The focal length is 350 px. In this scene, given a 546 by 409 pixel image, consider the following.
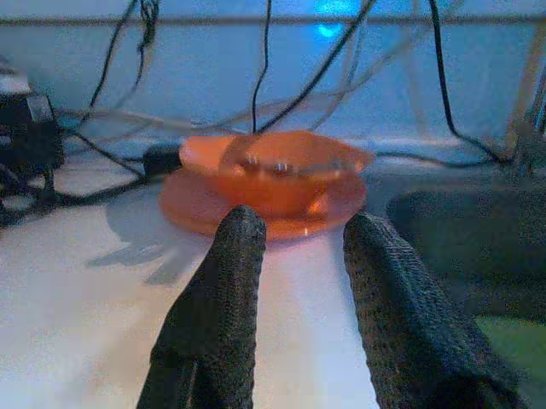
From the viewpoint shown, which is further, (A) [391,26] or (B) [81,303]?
(A) [391,26]

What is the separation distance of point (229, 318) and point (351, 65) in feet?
1.554

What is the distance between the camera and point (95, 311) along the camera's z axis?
21.7 centimetres

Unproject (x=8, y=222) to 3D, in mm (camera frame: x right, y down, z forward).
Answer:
(-252, 16, 324)

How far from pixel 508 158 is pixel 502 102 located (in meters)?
0.079

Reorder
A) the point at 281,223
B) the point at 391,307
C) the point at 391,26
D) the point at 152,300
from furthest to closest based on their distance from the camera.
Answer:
the point at 391,26, the point at 281,223, the point at 152,300, the point at 391,307

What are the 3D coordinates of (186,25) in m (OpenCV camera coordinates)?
(-0.118, -0.241, 0.458)

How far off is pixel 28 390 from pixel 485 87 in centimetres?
57.2

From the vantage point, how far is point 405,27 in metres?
0.445

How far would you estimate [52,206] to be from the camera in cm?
36.2

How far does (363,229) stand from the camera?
8.8 centimetres

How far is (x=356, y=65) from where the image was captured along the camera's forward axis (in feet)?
1.540

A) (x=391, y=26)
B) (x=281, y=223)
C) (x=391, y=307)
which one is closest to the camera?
(x=391, y=307)

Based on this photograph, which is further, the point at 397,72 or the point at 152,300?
the point at 397,72

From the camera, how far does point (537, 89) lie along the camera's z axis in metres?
0.437

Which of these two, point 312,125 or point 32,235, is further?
point 312,125

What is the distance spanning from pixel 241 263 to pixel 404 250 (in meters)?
0.036

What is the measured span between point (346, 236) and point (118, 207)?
32.8cm

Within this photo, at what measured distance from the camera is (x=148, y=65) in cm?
48.3

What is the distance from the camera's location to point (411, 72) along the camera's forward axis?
1.546ft

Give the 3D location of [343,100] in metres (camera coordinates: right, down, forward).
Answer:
(0.098, -0.149, 0.489)

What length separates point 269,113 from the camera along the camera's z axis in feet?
1.617

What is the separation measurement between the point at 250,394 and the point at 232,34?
47.4cm
